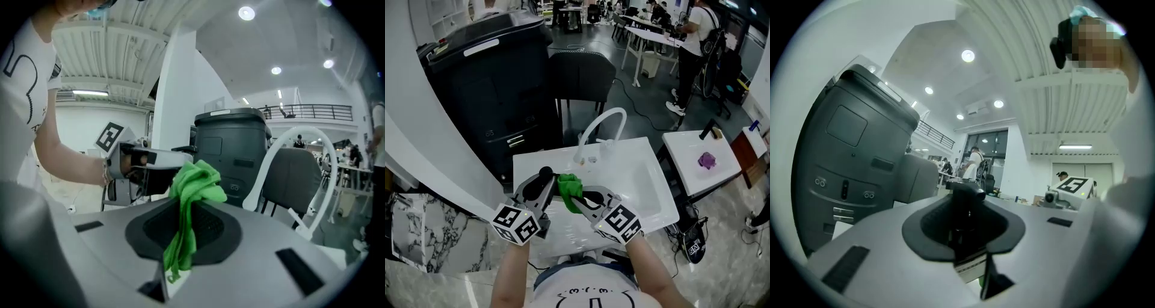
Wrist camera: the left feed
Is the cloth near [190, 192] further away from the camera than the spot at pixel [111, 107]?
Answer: No
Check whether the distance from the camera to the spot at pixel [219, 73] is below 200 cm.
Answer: No
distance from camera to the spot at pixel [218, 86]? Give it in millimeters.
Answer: Approx. 2142 mm
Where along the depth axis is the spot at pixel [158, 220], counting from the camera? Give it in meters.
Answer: Approx. 0.063 m
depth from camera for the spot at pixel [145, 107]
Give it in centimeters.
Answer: Approx. 313.8 cm
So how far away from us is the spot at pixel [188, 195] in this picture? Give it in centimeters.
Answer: Approx. 9.3 cm
